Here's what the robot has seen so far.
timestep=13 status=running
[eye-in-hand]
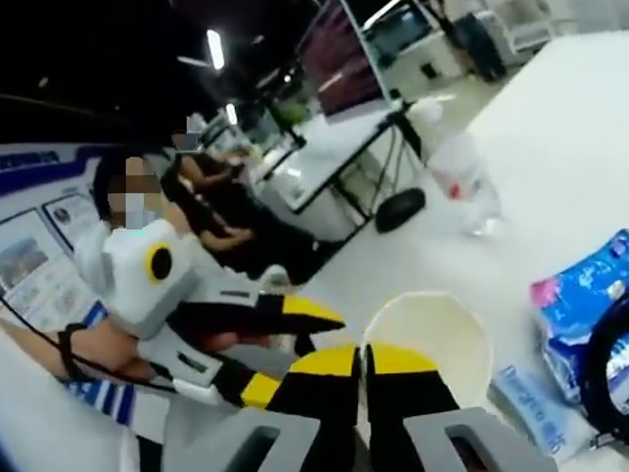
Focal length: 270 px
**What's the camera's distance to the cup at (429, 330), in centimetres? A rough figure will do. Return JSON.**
{"value_cm": 12}

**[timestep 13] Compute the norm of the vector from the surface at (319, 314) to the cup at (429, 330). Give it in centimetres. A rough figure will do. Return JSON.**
{"value_cm": 9}

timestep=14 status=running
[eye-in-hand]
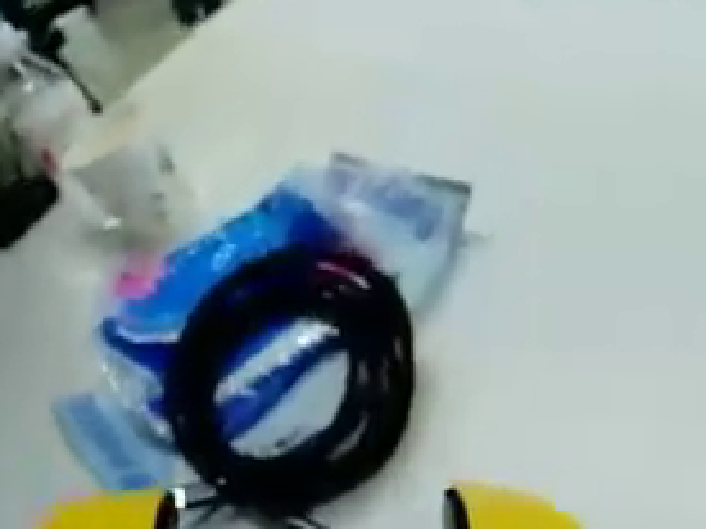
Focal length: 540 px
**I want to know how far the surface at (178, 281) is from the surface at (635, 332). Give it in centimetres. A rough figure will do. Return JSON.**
{"value_cm": 22}

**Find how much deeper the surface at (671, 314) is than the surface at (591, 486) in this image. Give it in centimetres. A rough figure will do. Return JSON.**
{"value_cm": 3}

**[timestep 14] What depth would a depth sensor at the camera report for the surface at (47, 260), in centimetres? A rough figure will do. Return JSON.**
{"value_cm": 40}

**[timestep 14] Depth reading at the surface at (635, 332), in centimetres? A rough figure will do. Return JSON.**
{"value_cm": 19}

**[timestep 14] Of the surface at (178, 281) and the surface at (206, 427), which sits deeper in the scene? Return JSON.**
{"value": "surface at (178, 281)"}

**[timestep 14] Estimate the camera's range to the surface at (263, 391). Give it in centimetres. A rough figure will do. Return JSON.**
{"value_cm": 22}

